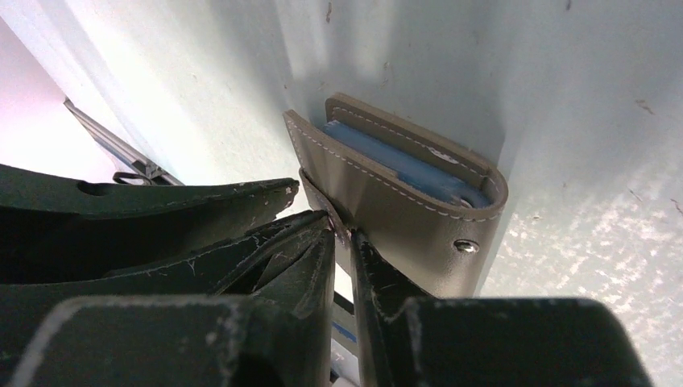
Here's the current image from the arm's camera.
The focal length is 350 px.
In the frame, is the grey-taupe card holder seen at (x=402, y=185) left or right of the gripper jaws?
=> Right.
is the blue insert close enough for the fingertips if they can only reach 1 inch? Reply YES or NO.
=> NO.
